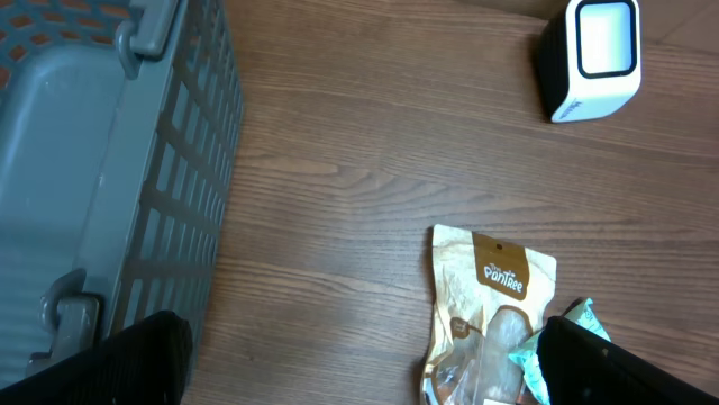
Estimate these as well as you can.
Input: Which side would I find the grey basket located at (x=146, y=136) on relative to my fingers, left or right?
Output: The grey basket located at (x=146, y=136)? left.
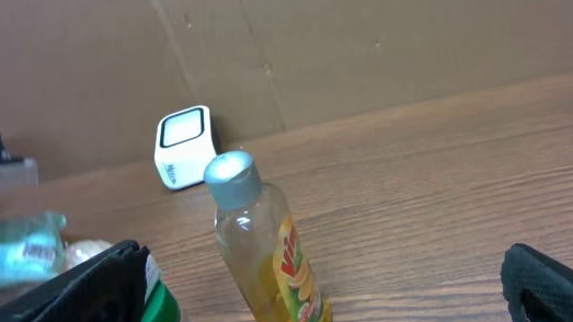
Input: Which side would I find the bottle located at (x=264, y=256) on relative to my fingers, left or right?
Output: The bottle located at (x=264, y=256)? left.
